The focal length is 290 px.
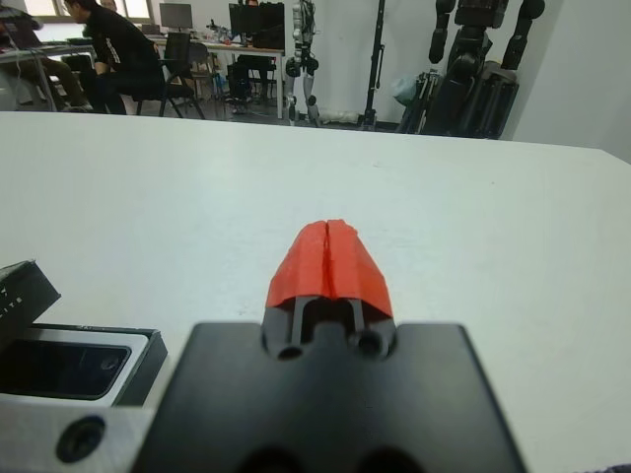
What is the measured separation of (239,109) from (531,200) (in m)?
3.63

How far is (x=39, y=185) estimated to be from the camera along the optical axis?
339 mm

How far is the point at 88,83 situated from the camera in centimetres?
210.8

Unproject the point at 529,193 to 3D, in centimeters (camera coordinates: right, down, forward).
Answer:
(28.5, -8.6, 40.8)

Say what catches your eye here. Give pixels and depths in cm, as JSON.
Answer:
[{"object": "seated person", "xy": [113, 50], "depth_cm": 197.9}, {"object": "box", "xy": [147, 361], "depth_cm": 14.8}]

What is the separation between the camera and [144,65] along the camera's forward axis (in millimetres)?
2089

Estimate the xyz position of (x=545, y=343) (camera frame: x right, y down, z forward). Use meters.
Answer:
(0.144, 0.057, 0.190)

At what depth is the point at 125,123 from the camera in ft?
1.91

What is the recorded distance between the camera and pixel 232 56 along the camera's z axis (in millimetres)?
3271

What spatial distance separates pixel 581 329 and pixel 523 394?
86 millimetres

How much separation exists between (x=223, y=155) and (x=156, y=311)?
0.34 meters

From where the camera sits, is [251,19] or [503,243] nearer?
[503,243]

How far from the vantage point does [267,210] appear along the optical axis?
0.32 meters

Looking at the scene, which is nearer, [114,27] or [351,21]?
[114,27]

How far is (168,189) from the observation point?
13.70 inches

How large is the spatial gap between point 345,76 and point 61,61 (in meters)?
2.40

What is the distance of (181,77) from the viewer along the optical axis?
7.771ft

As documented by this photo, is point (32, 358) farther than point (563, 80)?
No
